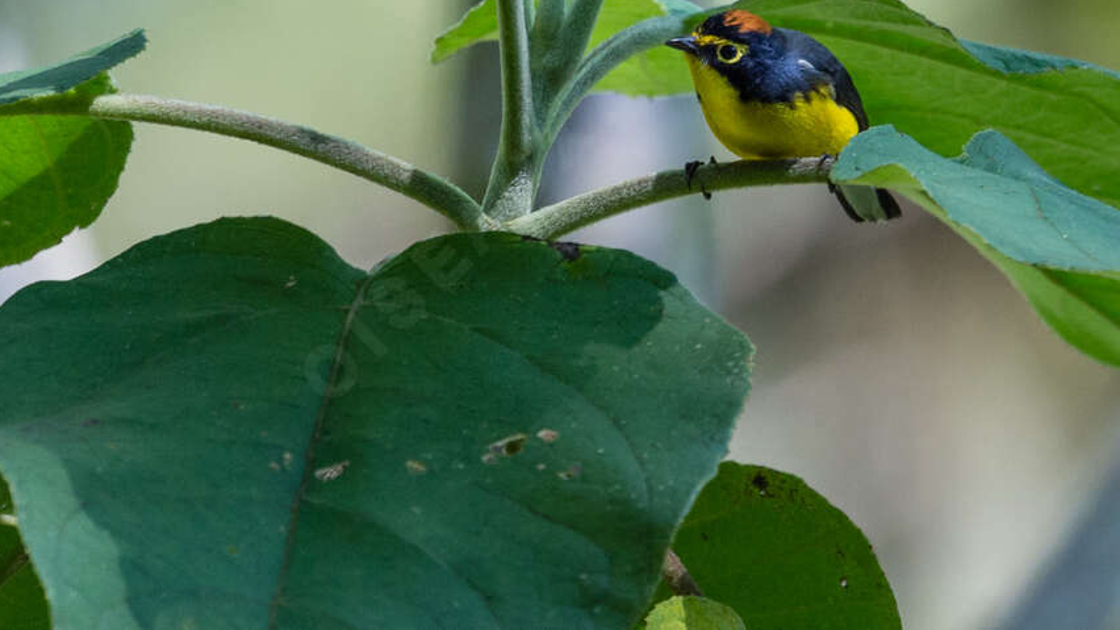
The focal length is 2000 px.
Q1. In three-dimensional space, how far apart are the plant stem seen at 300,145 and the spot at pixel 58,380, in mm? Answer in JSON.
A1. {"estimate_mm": 105}

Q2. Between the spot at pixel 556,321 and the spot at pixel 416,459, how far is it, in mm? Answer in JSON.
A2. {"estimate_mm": 62}

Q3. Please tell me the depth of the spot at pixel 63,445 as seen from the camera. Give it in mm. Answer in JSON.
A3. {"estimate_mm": 546}

